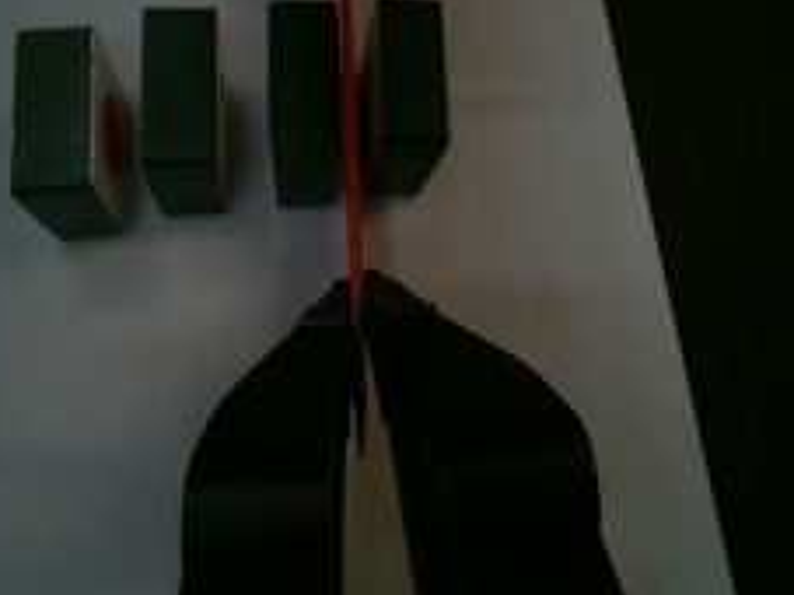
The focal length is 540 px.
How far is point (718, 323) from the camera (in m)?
0.18
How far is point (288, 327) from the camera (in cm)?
16.4
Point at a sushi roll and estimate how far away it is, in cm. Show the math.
Pixel: (187, 110)
Edge pixels: (141, 112), (222, 112)
Size in pixels = 222 − 141 = 81 px
Actual size ≈ 2.0 cm
Depth = focal length × actual size ÷ size in pixels = 540 × 2.0 ÷ 81 = 13.3 cm
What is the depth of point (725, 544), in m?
0.17
